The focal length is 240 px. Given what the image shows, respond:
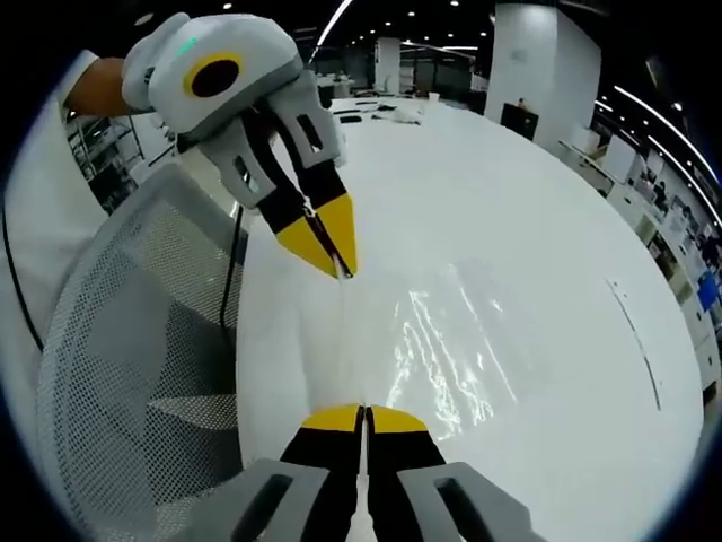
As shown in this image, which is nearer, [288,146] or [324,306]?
[288,146]

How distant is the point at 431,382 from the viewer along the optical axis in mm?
191

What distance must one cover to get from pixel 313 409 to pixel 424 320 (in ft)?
0.44

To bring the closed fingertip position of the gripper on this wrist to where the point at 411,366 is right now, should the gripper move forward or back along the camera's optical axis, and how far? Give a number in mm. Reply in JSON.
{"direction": "forward", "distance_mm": 73}

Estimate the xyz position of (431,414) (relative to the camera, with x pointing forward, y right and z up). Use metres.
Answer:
(0.174, 0.058, -0.105)

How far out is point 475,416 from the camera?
17.0cm

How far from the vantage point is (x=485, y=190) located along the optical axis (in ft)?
1.31

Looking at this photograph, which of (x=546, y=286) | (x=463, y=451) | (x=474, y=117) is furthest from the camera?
(x=474, y=117)

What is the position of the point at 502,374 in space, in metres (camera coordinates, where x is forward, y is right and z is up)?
(0.191, 0.136, -0.083)

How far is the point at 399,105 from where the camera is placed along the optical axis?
990mm

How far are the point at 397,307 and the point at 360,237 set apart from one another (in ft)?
0.37

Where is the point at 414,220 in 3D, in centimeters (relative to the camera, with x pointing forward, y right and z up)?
(32.5, 7.5, 9.7)

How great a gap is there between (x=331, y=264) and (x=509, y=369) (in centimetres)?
19.5

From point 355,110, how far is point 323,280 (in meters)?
1.00

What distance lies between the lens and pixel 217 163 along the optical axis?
0.11m

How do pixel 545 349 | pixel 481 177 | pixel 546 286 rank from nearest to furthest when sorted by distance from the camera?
pixel 545 349 → pixel 546 286 → pixel 481 177

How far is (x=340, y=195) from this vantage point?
0.430 ft

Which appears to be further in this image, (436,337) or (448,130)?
(448,130)

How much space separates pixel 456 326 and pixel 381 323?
0.08 metres

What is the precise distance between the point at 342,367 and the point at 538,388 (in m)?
0.20

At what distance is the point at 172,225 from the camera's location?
206mm

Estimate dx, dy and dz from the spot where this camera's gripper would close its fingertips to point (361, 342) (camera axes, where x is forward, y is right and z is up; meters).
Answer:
(0.088, -0.012, 0.006)

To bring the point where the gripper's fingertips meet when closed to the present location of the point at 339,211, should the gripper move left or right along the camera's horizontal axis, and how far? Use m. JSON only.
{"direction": "left", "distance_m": 0.025}

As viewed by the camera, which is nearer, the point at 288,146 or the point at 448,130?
the point at 288,146

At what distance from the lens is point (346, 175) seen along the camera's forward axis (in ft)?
1.35

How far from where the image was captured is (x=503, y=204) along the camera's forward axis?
0.37 meters

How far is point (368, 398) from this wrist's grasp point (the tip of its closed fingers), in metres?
0.07
